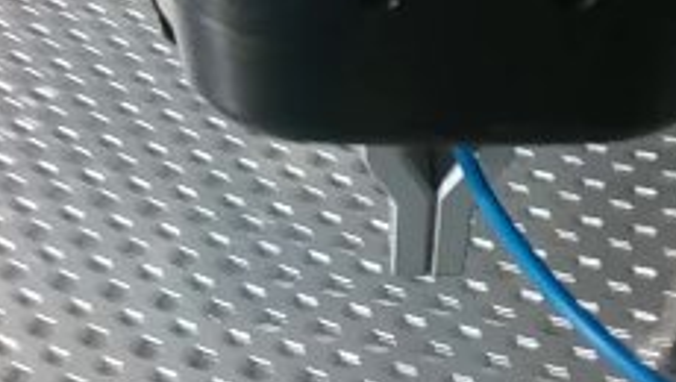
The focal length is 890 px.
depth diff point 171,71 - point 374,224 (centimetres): 6.1
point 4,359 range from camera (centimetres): 31.7
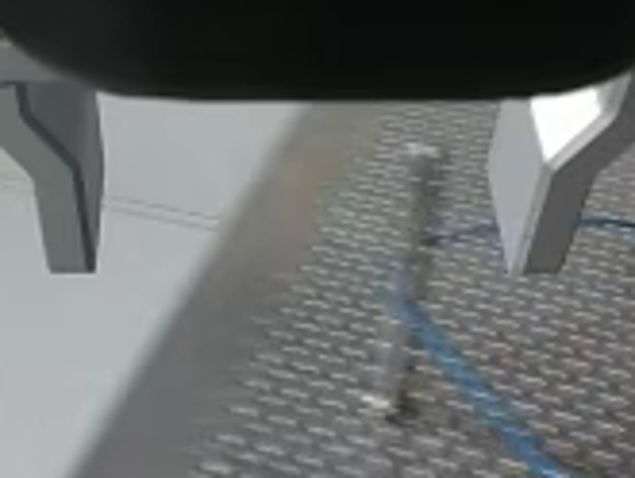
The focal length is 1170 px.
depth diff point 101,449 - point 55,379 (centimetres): -95.3
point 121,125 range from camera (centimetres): 172.5
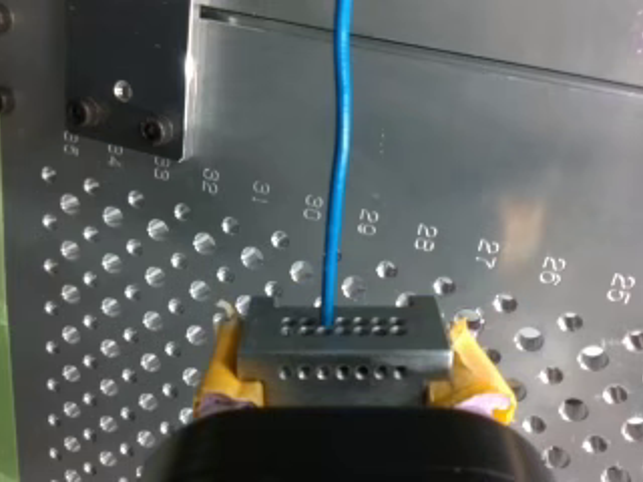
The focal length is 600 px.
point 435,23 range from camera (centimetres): 17.6
